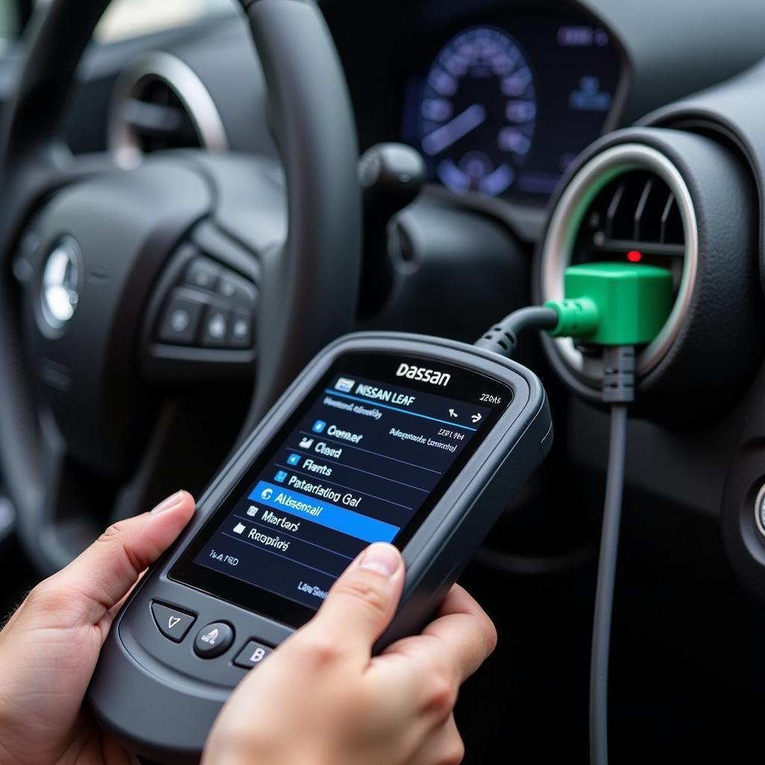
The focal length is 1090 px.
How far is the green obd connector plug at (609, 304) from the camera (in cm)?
67.4
